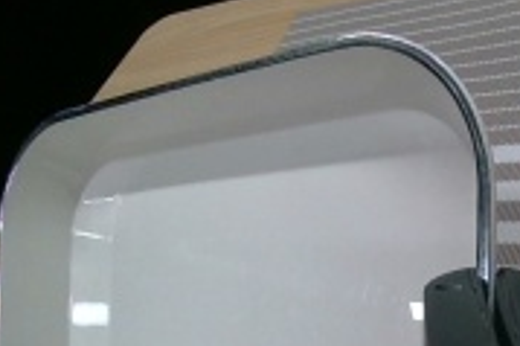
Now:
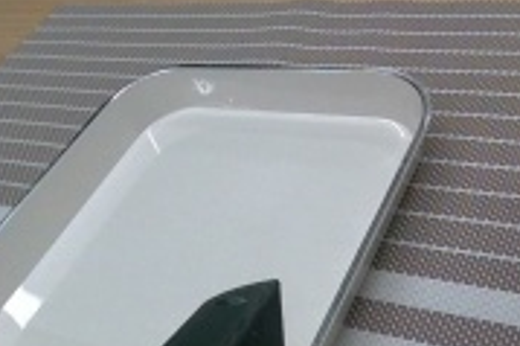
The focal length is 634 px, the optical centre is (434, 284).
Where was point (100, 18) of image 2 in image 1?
[343, 14]
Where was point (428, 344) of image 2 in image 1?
out of view
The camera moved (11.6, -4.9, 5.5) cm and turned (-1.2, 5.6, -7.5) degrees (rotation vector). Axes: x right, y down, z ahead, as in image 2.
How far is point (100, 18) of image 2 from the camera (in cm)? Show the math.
In image 1: (343, 14)
Lens distortion: small
Without the rotation = (343, 14) rotated by (1.2, -5.6, 7.5) degrees = (316, -20)
Disparity in x = 316 − 100 = 216 px
Pixels from centre = 316 − 434 = -118 px
Depth = (focal length × move right − pixels from centre × move ahead) / disparity = (634 × 11.6 − (-118) × 5.5) / 216 = (7354.4 − (-649)) / 216 = 8003.4 / 216 = 37.1 cm
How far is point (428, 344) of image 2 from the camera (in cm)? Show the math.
In image 1: out of view, so can't triangulate
Depth ≈ 18.7 cm
